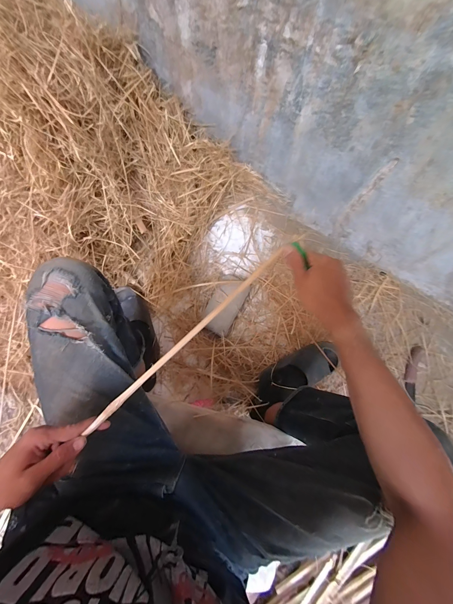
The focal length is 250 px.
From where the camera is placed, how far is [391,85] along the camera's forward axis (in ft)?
1.77

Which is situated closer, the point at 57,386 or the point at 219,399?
the point at 57,386

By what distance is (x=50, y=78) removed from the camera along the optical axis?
1.915 ft

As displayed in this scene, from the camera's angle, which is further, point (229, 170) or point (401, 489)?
point (229, 170)

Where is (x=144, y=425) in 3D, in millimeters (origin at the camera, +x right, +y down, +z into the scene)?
(-152, 230, 465)

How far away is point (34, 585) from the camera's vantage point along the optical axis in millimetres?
248

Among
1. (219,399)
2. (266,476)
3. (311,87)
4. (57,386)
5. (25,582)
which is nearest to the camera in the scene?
(25,582)

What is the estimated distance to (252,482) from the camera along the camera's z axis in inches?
17.26

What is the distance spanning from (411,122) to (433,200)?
0.725ft

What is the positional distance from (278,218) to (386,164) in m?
0.43

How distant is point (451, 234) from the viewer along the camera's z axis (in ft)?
2.36

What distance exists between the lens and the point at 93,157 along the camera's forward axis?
0.69 metres

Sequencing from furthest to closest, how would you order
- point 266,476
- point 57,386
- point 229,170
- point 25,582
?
point 229,170, point 266,476, point 57,386, point 25,582

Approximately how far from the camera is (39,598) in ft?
0.77

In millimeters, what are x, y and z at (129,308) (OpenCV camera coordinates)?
(-320, 21, 830)

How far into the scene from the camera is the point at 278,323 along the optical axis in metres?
0.86

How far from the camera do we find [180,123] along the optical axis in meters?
0.84

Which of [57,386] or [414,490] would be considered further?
[57,386]

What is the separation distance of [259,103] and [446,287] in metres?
0.87

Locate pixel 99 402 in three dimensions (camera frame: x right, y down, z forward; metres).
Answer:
(-0.213, 0.167, 0.419)

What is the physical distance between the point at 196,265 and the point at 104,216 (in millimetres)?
340

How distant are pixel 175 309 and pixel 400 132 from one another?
79.9cm

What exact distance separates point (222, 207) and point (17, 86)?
0.66 metres
